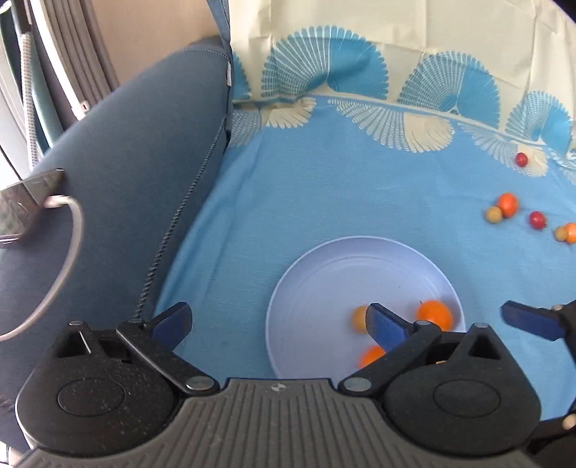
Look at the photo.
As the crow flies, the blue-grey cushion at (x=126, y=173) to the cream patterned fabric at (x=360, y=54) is 459 millimeters.
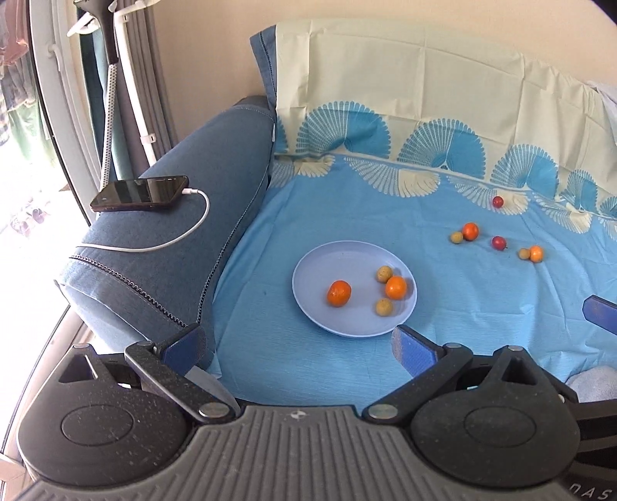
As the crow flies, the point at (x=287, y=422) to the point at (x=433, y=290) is 454 millimeters.
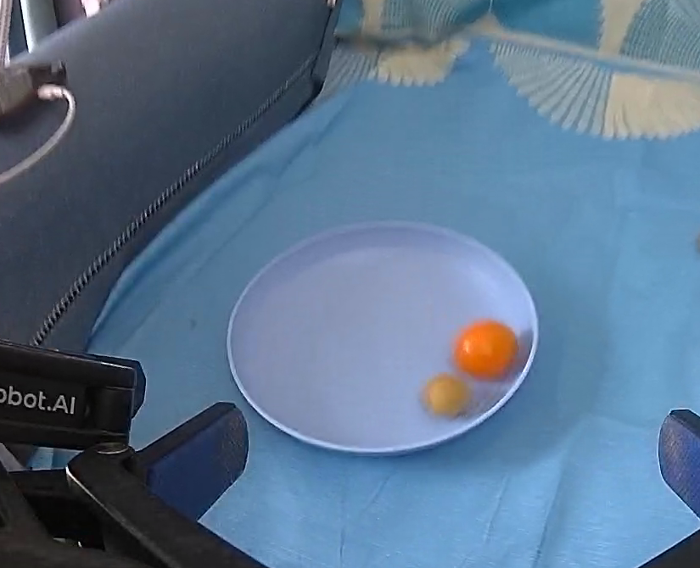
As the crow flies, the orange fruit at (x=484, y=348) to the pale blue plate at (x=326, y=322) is 112 millimeters.
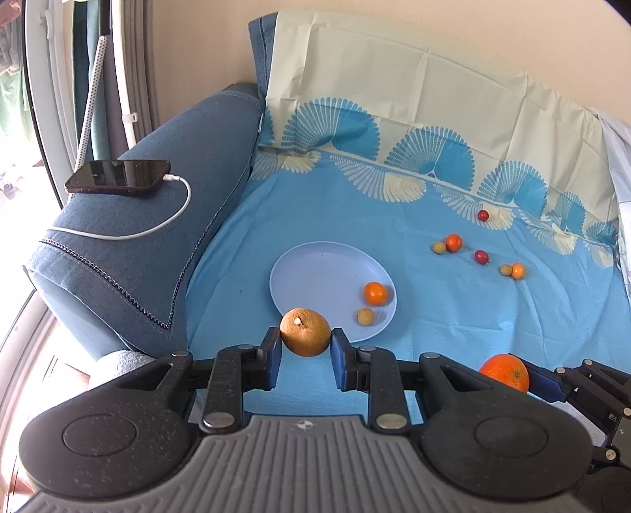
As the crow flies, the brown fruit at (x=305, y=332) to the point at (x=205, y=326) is 297 millimeters.
